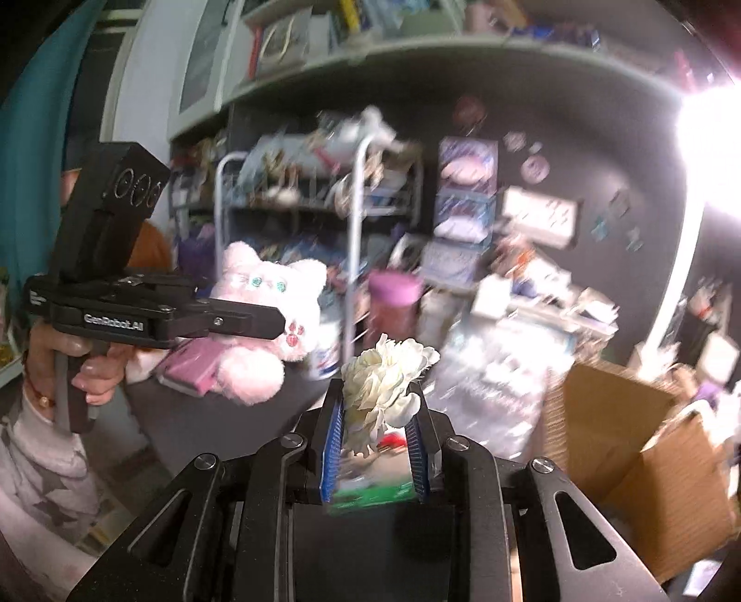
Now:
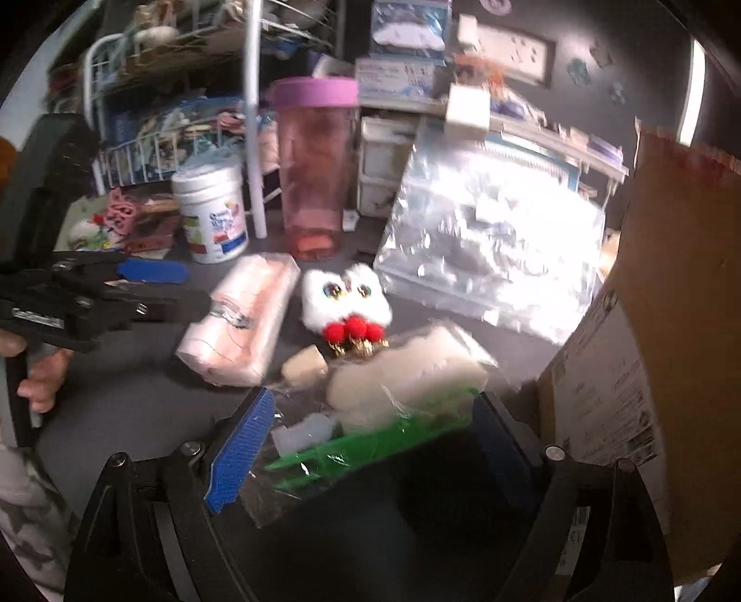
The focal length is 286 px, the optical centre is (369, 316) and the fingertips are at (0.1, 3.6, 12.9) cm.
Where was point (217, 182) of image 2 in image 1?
[327, 331]
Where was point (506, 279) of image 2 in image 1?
[498, 420]
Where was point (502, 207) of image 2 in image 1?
[505, 371]
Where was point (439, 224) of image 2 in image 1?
[460, 382]
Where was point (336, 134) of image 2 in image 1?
[402, 320]
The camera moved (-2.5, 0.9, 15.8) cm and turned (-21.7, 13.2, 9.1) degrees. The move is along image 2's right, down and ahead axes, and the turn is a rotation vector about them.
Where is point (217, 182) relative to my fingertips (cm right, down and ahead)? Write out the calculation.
In image 1: (327, 331)
Lens distortion: too large to triangulate
Estimated depth: about 20.5 cm
Right of the camera: about -13.4 cm
Down from the camera: about -11.7 cm
Offset = (right, down, depth) - fingertips = (-13.4, -11.7, 20.5) - (0.1, 3.6, 12.9) = (-13.5, -15.3, 7.6) cm
Between the fingers? no
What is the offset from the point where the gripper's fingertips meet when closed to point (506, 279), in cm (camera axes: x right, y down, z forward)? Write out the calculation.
In image 1: (498, 420)
Lens distortion: too large to triangulate
Estimated depth: about 23.5 cm
Right of the camera: about 12.3 cm
Down from the camera: about -3.3 cm
Offset = (right, down, depth) - fingertips = (12.3, -3.3, 23.5) - (0.1, 3.6, 12.9) = (12.2, -6.9, 10.6) cm
Between the fingers? no
